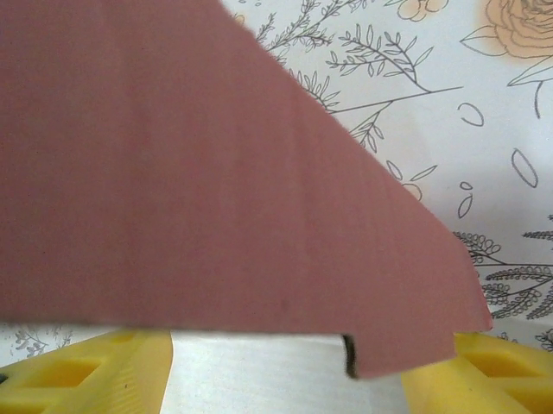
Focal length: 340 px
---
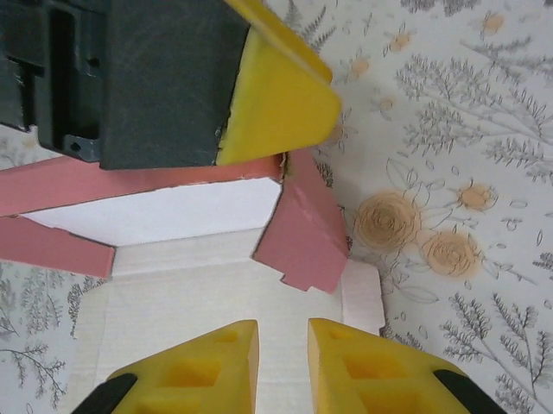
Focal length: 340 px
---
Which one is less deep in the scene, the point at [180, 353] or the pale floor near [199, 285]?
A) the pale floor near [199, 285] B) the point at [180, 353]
B
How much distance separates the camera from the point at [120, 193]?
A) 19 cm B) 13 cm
B
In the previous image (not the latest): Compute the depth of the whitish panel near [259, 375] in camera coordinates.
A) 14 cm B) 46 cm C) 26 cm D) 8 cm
A
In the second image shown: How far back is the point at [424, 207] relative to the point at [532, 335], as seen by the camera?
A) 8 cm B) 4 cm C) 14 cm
B
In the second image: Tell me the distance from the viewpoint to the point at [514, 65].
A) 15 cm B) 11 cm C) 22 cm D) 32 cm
C
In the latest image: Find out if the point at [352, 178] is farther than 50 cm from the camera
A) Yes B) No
B
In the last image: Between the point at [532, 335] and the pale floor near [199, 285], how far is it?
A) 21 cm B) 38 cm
A
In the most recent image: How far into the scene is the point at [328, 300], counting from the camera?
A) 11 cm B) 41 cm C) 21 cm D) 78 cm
C
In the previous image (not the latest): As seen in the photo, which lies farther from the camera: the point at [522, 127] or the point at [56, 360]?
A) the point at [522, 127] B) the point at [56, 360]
A
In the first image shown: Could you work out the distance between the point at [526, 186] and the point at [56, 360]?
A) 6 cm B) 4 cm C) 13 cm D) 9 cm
C
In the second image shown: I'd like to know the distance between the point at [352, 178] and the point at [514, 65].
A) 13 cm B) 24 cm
A
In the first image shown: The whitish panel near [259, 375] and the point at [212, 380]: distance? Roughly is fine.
3 cm
